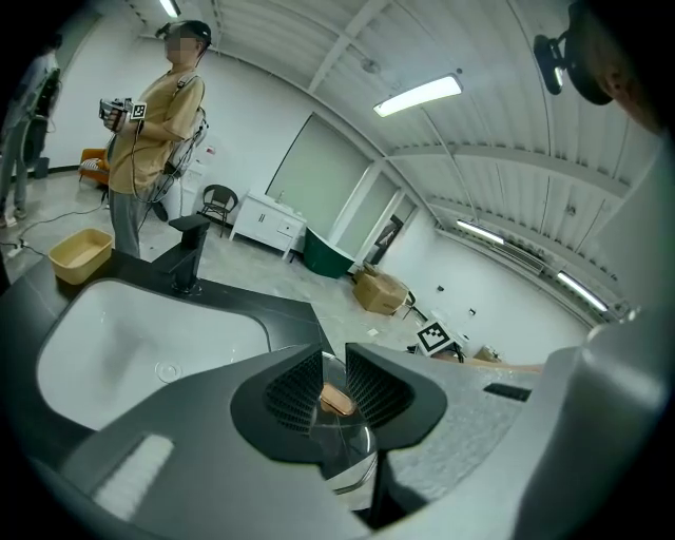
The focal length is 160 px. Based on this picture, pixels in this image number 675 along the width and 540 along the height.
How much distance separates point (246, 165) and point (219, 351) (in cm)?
300.7

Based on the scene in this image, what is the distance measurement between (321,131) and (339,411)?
3.573m

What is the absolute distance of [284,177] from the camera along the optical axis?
264.0cm

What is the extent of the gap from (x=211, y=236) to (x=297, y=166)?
6.345 ft

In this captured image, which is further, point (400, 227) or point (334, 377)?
point (400, 227)

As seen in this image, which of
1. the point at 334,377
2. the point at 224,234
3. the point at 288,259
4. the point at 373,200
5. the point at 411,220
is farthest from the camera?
the point at 411,220

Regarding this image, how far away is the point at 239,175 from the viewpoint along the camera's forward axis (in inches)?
89.20

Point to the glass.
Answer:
(349, 449)

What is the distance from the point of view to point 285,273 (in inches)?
91.90

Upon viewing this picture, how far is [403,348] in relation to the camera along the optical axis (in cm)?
217.8

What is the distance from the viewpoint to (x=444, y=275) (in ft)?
13.522

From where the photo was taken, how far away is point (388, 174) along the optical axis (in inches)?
127.63

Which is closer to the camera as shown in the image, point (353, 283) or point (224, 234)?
point (224, 234)

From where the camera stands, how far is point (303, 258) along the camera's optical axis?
130.80 inches

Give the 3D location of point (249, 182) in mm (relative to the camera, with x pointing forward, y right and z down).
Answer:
(2400, -1496, -1439)

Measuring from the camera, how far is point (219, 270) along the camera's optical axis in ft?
5.015

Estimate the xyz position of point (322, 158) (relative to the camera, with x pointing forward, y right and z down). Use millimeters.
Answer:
(2724, -247, -2057)

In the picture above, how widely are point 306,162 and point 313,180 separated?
1.214 feet

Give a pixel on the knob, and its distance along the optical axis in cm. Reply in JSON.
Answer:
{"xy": [339, 399], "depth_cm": 22.4}
